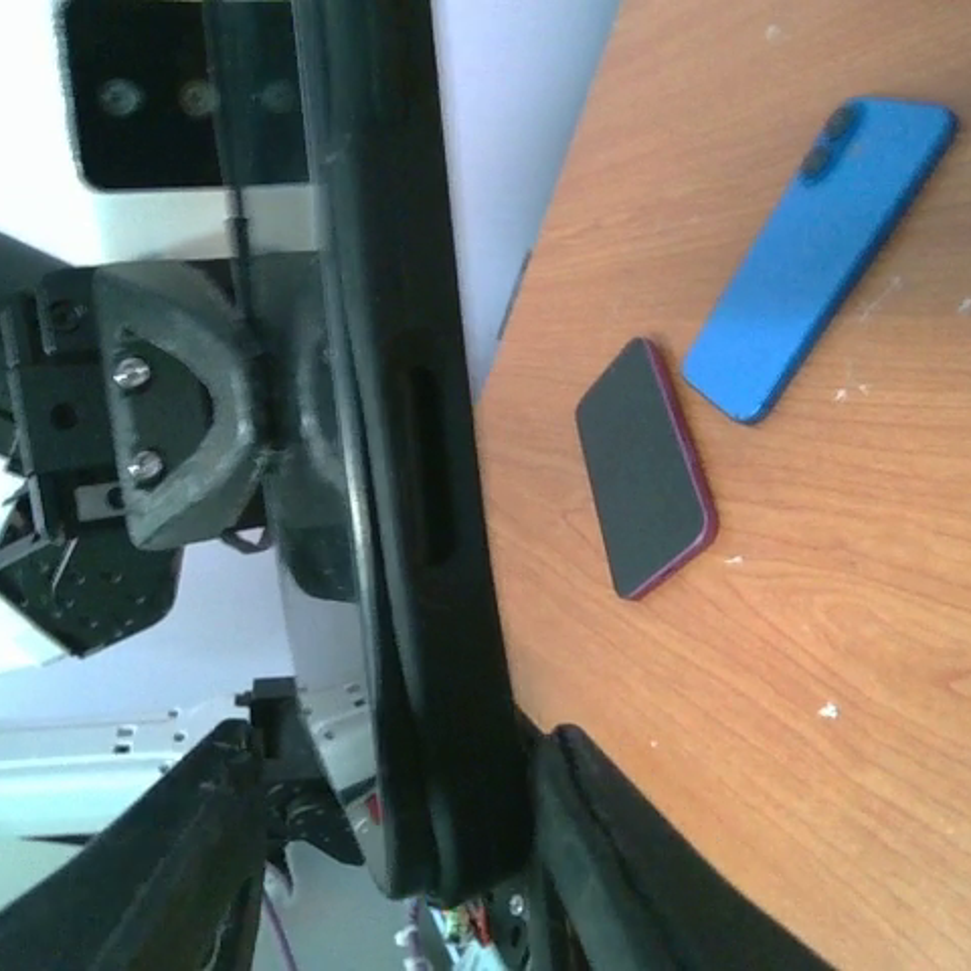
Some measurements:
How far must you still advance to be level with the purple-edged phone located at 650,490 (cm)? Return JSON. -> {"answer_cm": 29.5}
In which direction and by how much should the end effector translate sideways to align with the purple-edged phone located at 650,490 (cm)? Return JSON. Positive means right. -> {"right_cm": 12.9}
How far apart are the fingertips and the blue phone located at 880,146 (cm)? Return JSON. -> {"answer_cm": 35.9}
